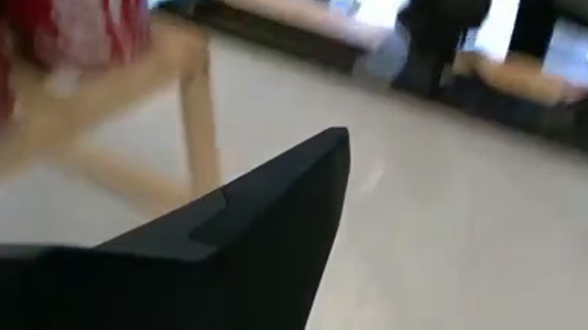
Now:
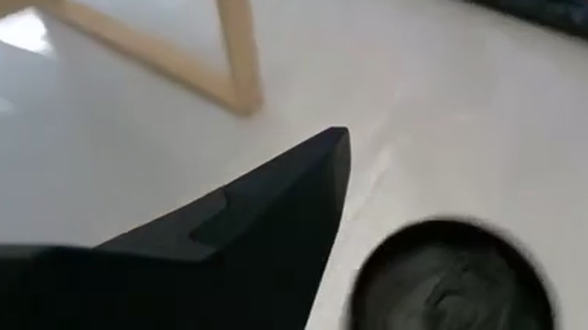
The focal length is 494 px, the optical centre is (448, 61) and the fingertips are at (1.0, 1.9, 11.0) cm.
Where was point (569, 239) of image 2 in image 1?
out of view
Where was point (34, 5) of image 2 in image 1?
[27, 164]
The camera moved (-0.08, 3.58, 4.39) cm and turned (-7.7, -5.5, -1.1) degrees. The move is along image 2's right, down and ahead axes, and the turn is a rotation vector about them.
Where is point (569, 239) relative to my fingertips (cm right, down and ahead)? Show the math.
In image 1: out of view, so can't triangulate
Depth by eye: about 32.5 cm
Right of the camera = (x - centre x) * depth / focal length = (569 - 448) * 32.5 / 494 = 8.0 cm
Down from the camera = (y - centre y) * depth / focal length = (239 - 61) * 32.5 / 494 = 11.7 cm
From the fingertips = (right, down, depth) - fingertips = (8.0, 11.7, 32.5) - (1.0, 1.9, 11.0) = (7.0, 9.8, 21.5) cm
If I closed now, would that point be between the fingertips? no
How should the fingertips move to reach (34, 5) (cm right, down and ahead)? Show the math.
In image 1: (27, 164)
Lens distortion: small
Corrected for the turn = (27, 164) rotated by (7.7, 5.5, 1.1) degrees = (108, 84)
Shift in y = 84 - 5 = 79 px
Pixels from centre = 84 - 61 = 23 px
Depth = (focal length * move down - pixels from centre * move ahead) / shift = (494 * 3.58 - 23 * 4.39) / 79 = (1768.52 - 100.97) / 79 = 1667.55 / 79 = 21.1 cm
Right of the camera: about -18.0 cm
Down from the camera: about -2.4 cm
From the fingertips = (right, down, depth) - fingertips = (-18.0, -2.4, 21.1) - (1.0, 1.9, 11.0) = (-19.0, -4.3, 10.1) cm
If I closed now, would that point be between the fingertips? no
